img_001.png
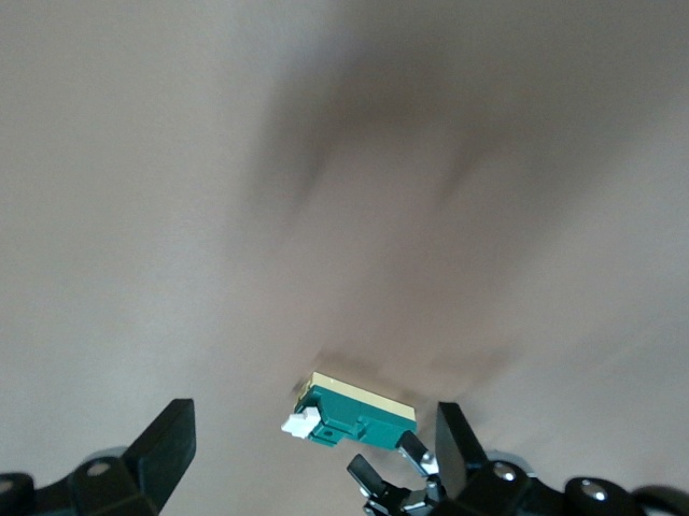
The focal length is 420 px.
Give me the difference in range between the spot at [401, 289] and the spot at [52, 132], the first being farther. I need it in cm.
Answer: 7.5
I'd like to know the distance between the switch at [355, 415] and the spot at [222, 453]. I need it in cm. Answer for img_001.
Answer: 20.5
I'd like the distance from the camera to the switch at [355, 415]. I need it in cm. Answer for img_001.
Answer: 39.9
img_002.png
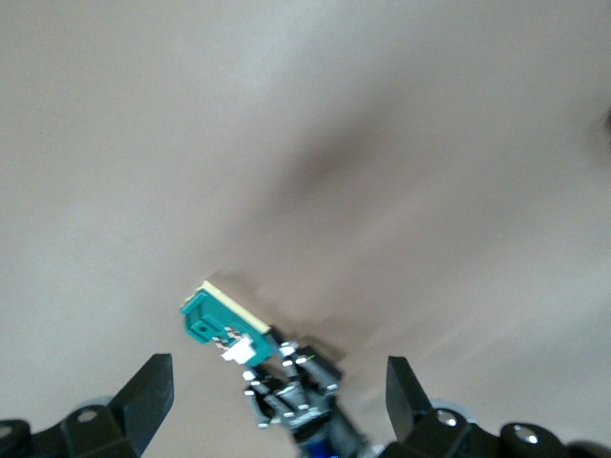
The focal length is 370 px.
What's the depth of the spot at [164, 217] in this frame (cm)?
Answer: 41.0
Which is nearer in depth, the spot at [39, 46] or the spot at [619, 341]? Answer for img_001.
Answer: spot at [39, 46]
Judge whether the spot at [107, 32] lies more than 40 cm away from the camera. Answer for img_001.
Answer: nope
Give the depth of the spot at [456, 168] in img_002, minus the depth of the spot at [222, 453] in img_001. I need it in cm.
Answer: -12.0
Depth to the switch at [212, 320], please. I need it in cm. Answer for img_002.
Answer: 41.5
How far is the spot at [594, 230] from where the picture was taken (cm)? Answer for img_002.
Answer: 40.4
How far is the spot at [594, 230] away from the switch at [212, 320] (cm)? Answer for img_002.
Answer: 43.6
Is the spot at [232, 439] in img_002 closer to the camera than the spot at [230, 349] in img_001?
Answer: nope
